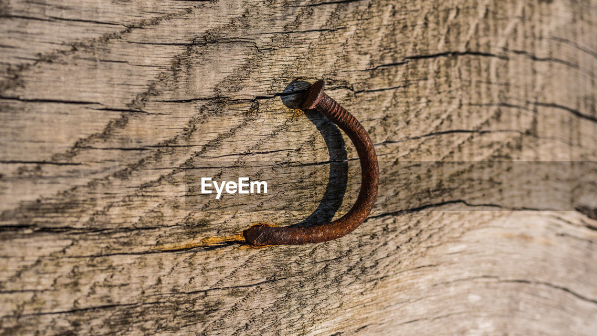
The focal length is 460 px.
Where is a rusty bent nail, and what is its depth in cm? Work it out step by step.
Pixel: (365, 184)
Opposite edges: (301, 244), (355, 117)
Size in the image = √((355 − 301)² + (244 − 117)²) = 138 px
Real size ≈ 4.4 cm
Depth = focal length × real size ÷ size in the image = 460 × 4.4 ÷ 138 = 14.7 cm
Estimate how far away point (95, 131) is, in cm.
13.5
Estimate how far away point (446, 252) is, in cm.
17.6
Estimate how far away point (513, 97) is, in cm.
18.2
